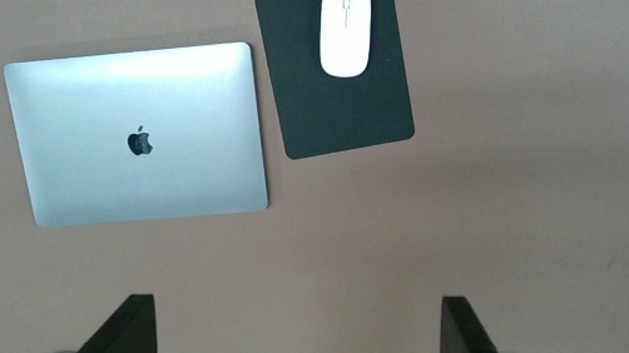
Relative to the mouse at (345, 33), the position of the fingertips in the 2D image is lower.
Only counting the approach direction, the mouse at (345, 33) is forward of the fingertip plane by 41.5 centimeters.
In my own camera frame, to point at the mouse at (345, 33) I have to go up.
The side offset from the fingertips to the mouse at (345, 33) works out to 2.9 centimeters right.
